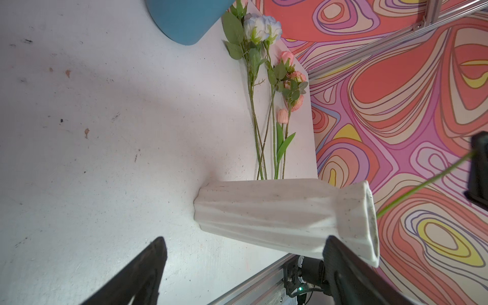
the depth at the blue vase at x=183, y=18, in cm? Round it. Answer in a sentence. The camera is separated from the blue vase at x=183, y=18 by 26 centimetres.
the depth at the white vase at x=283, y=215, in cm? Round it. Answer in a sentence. The camera is separated from the white vase at x=283, y=215 by 18 centimetres.
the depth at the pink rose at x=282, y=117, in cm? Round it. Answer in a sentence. The camera is separated from the pink rose at x=282, y=117 by 53 centimetres.
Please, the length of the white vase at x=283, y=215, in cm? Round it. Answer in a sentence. Tip to tip, the white vase at x=283, y=215 measures about 24 centimetres.
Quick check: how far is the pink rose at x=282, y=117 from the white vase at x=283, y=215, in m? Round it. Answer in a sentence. The 3D distance between the pink rose at x=282, y=117 and the white vase at x=283, y=215 comes to 0.40 metres.
